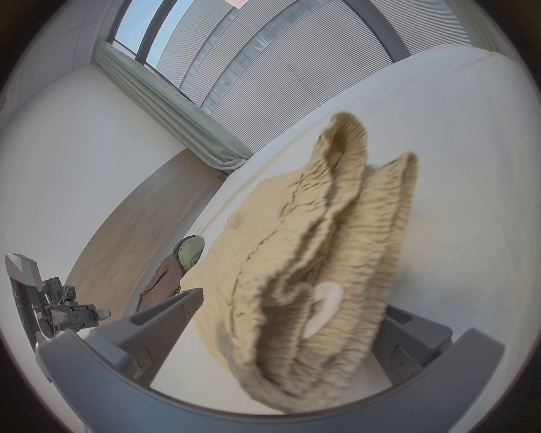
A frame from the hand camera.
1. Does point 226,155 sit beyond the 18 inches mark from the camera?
yes
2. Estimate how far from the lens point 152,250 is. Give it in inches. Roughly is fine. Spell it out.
twenty-nine inches
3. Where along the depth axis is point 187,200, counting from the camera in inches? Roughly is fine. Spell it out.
thirty-nine inches
